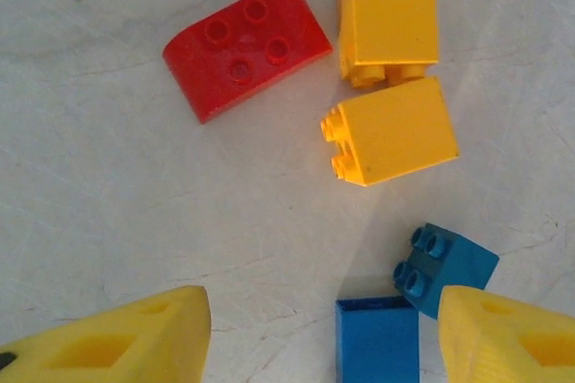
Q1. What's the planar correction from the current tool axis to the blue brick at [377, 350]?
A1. right by 0.8 inches / down by 2.8 inches

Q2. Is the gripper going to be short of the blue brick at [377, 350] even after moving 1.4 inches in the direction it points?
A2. yes

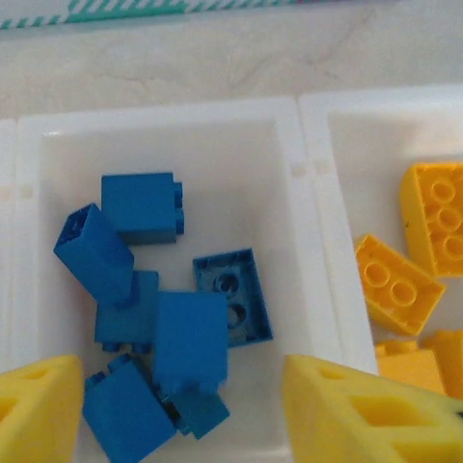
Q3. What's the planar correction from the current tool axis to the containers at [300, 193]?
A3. right by 1.9 inches / up by 0.8 inches

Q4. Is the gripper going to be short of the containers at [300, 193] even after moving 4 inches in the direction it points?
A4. no

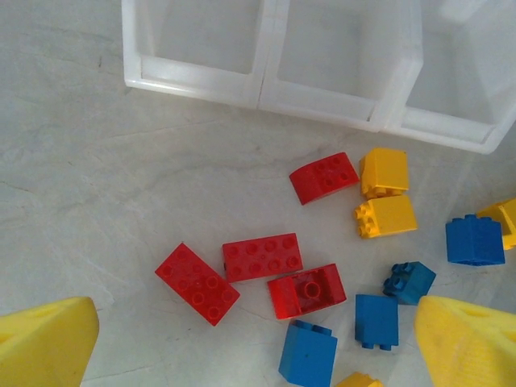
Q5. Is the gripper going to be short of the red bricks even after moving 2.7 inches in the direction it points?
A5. yes

